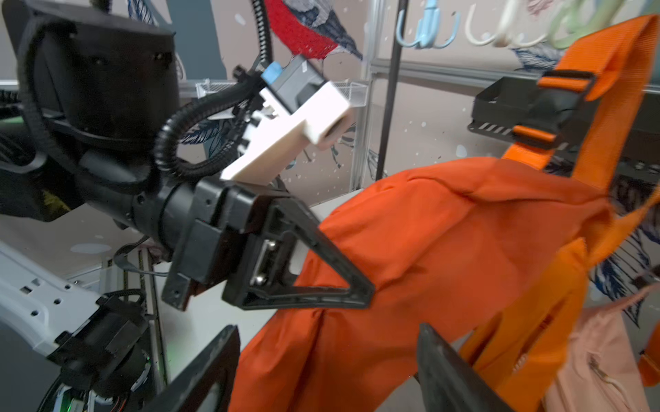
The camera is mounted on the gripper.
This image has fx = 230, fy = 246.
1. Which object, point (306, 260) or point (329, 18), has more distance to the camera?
point (329, 18)
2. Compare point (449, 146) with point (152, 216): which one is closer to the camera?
point (152, 216)
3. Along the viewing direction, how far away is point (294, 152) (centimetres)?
15.1 centimeters
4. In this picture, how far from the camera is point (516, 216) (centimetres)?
12.9 centimeters
